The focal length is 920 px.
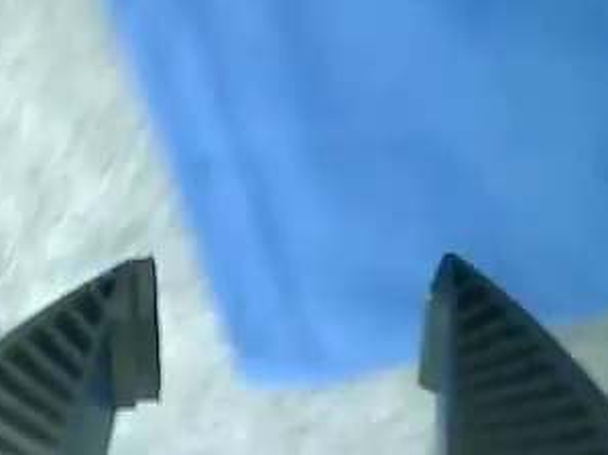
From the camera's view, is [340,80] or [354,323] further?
[354,323]

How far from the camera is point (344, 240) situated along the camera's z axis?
228 millimetres

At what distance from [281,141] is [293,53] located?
0.02m

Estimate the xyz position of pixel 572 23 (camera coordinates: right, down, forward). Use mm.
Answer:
(60, -46, 211)

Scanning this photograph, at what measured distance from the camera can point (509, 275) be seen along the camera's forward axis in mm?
235

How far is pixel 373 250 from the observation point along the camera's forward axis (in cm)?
23.0

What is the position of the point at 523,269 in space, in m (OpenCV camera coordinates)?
(0.053, 0.010, 0.234)

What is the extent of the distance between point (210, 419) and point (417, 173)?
0.08 meters

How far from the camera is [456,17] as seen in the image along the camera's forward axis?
20.9 centimetres

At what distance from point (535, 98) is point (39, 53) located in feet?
0.38

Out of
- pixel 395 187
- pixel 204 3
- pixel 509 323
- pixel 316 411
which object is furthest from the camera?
pixel 316 411

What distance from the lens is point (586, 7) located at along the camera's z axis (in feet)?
0.69

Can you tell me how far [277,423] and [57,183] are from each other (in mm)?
86

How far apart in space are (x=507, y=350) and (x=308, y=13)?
0.12m

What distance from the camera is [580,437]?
9.7cm

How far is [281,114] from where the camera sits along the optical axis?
0.704 feet

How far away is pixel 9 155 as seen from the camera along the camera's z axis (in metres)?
0.21

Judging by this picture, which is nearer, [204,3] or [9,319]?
[204,3]

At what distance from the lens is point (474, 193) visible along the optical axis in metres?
0.23

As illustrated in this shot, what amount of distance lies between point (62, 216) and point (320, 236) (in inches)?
2.50

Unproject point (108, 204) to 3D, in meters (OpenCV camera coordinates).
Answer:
(-0.047, -0.005, 0.220)

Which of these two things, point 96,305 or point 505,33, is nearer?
point 96,305

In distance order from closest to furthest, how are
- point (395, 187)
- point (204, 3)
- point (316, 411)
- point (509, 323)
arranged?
point (509, 323)
point (204, 3)
point (395, 187)
point (316, 411)
